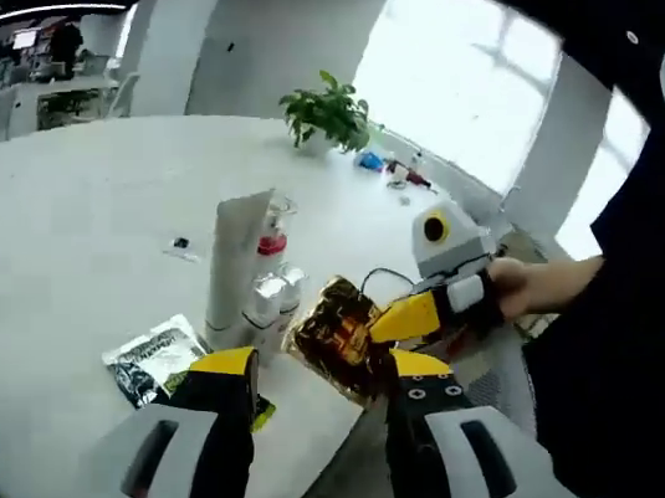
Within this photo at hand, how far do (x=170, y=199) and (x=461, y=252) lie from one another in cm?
50.5

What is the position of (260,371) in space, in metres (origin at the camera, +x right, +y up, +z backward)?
(-0.080, -0.142, -0.269)

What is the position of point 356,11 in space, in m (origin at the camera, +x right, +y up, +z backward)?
(0.299, 2.408, -1.858)

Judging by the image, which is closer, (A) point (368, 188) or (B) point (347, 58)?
(A) point (368, 188)

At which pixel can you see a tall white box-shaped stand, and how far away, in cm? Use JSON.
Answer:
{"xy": [238, 262], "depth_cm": 21.3}

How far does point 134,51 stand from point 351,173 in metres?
2.720

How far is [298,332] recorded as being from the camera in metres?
0.135

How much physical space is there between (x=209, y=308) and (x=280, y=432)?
0.492ft

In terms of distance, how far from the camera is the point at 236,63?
2.534 m

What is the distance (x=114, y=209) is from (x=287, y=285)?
0.383m

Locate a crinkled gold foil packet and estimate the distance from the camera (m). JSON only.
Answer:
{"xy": [341, 332], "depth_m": 0.145}

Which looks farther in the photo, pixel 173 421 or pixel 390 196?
pixel 390 196

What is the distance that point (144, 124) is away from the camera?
709 millimetres

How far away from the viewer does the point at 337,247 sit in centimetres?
54.7

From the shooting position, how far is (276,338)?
0.917 feet

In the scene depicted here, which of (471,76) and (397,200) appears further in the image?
(471,76)

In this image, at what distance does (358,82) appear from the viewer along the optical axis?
2218mm

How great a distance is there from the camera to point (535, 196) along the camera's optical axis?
1841 mm

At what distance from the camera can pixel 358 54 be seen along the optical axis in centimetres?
206.4
